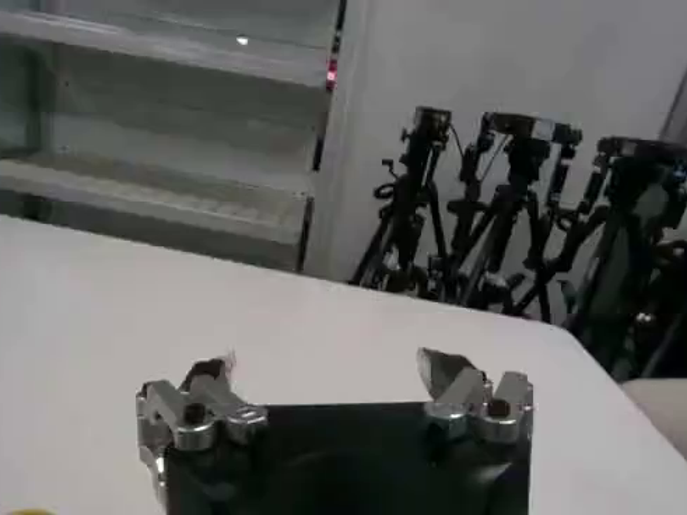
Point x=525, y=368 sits 52.6 cm from the camera.
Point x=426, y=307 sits 64.2 cm from the camera.
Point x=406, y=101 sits 148.8 cm from the camera.
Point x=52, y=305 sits 45.3 cm from the camera.
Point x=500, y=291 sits 128.8 cm from the camera.
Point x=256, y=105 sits 136.8 cm from the camera.
